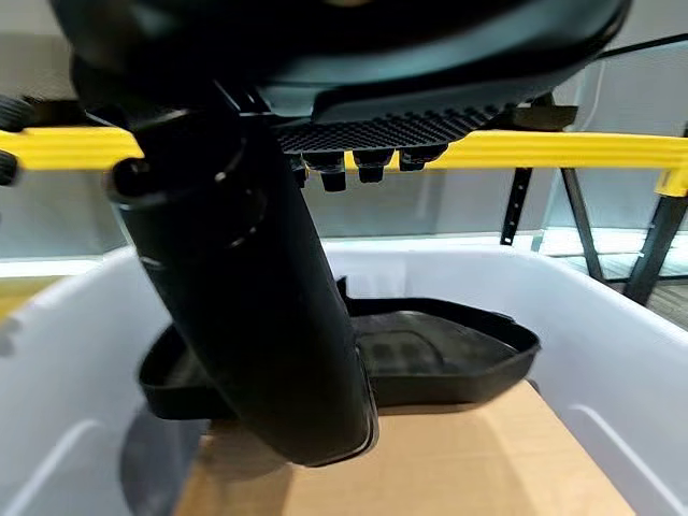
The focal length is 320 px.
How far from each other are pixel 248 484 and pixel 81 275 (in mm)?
196

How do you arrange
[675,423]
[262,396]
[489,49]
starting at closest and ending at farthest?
[489,49] → [262,396] → [675,423]

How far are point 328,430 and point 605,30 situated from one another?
10.3cm

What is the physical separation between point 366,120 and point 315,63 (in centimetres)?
1.9

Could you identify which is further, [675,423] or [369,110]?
[675,423]

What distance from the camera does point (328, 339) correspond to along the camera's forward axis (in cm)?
7.7

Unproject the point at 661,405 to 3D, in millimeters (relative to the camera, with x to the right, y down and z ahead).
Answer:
(165, 71, 167)

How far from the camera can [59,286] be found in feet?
0.73

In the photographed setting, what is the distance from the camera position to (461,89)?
6.0 cm

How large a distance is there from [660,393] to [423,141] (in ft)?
0.65

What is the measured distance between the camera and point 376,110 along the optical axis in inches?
2.57

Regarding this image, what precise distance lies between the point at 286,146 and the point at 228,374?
5.6 cm

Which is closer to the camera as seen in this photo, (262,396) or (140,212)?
(140,212)

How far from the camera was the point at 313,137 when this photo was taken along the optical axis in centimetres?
7.7

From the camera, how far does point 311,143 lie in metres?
0.08

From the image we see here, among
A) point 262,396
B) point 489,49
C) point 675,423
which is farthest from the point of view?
point 675,423

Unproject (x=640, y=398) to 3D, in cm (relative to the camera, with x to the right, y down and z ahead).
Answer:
(16.5, 7.2, 18.0)

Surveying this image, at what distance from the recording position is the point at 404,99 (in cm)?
6.3

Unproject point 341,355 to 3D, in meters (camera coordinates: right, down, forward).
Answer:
(-0.001, 0.022, 0.082)

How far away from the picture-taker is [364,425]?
9.7cm

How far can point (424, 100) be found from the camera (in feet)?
0.21

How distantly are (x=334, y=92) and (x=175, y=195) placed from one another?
34mm
